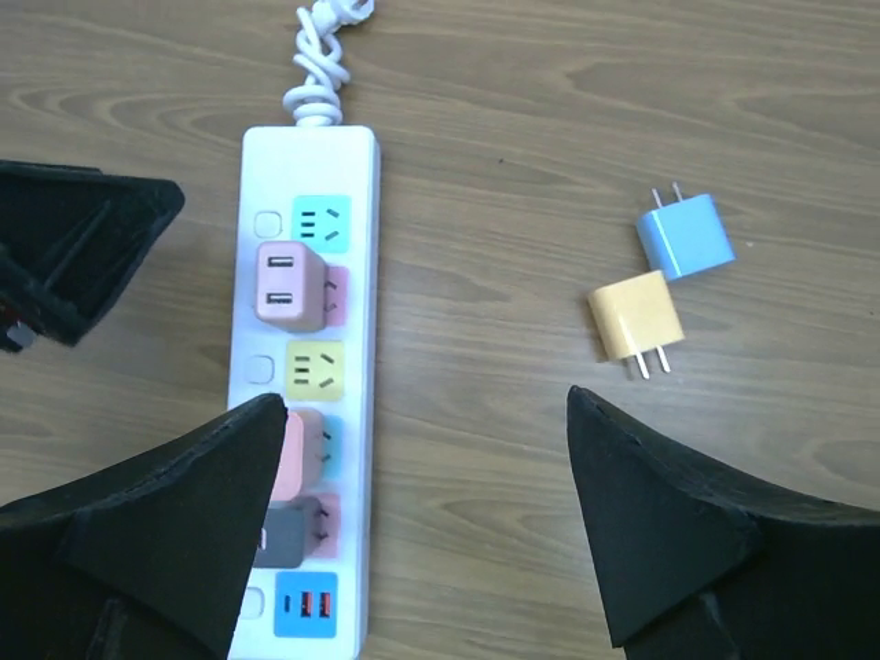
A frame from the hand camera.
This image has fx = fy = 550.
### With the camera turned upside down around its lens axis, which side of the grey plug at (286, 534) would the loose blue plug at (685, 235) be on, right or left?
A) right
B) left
B) left

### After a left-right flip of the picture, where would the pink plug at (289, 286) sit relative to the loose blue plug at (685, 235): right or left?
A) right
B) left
A) right

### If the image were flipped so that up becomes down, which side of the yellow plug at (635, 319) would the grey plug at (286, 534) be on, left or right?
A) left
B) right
A) left

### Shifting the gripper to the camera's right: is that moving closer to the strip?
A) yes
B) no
B) no

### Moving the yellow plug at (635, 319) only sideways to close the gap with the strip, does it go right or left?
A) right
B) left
B) left

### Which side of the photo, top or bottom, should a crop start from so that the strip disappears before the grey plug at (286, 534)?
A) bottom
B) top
B) top

